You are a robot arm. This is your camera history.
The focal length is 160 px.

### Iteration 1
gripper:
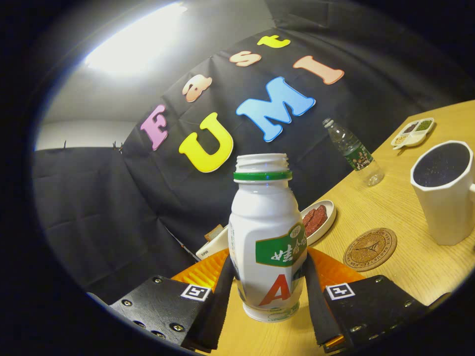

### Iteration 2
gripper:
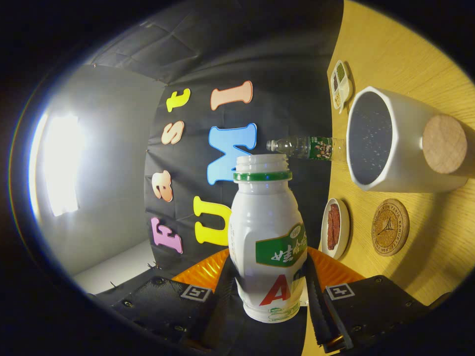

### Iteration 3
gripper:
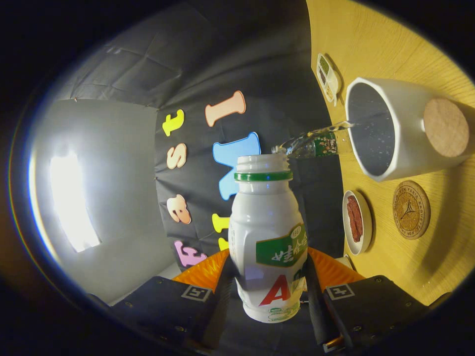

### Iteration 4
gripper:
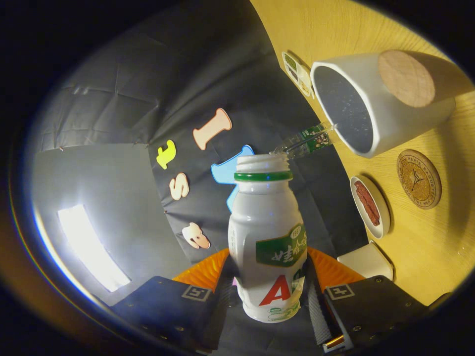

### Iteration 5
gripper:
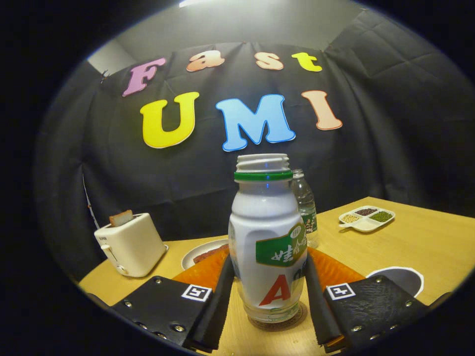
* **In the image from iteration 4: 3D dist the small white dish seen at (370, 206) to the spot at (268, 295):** 32.6 cm
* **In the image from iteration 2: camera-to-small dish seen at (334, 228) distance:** 29.8 cm
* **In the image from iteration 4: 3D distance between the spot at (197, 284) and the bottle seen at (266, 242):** 5.4 cm
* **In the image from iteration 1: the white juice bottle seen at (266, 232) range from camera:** 8.7 cm
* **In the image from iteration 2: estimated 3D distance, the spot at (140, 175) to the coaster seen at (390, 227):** 157.5 cm
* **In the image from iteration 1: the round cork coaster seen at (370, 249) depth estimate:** 13.2 cm
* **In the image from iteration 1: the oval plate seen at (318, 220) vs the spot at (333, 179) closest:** the oval plate seen at (318, 220)
